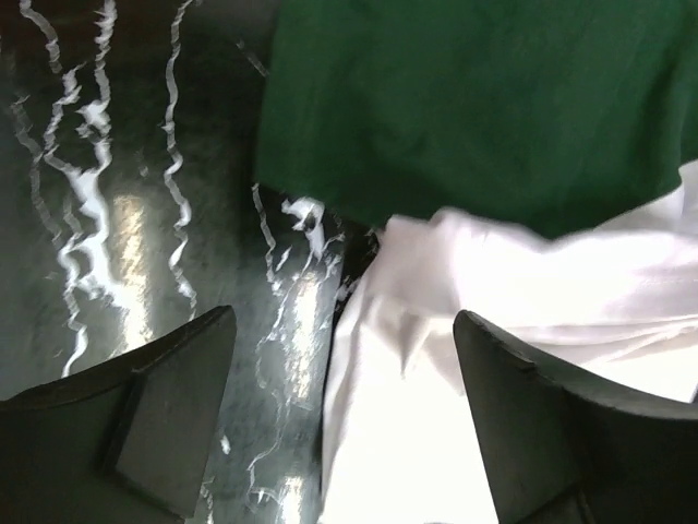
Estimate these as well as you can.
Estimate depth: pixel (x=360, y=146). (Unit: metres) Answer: around 0.201 m
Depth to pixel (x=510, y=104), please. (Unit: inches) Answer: around 7.3 in
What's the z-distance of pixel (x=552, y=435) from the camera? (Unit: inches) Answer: around 3.2 in
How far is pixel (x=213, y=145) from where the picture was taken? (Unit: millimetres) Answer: around 190 mm
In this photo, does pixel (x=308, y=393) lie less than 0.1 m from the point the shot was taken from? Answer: no
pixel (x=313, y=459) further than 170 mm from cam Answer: yes
